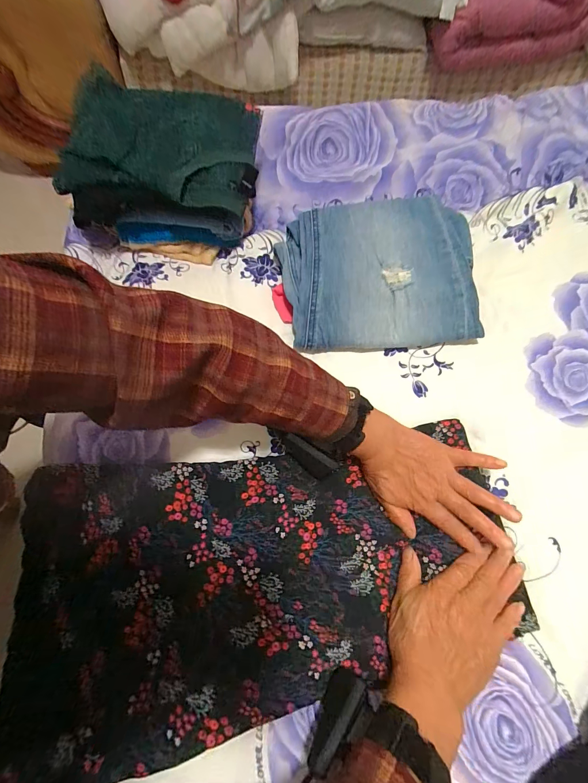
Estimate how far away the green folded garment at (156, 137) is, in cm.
44.2
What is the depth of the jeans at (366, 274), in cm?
43.5
